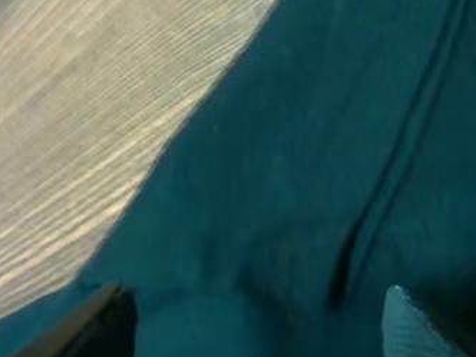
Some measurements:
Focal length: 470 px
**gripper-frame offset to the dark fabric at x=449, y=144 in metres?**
0.054 m to the right, 0.015 m up, 0.046 m forward

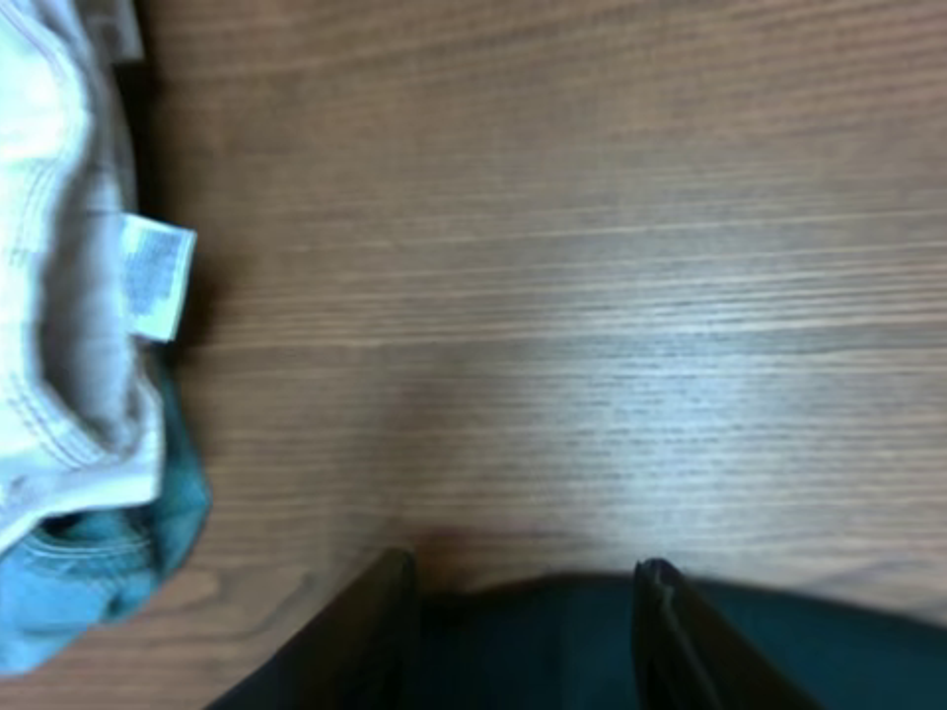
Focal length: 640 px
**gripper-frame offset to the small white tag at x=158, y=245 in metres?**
0.120 m to the left, 0.014 m up, 0.130 m forward

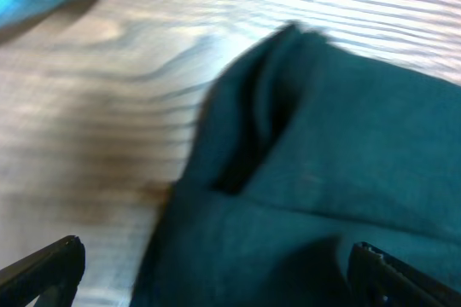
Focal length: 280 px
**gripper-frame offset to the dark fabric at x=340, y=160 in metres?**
0.060 m to the right, 0.010 m up, 0.049 m forward

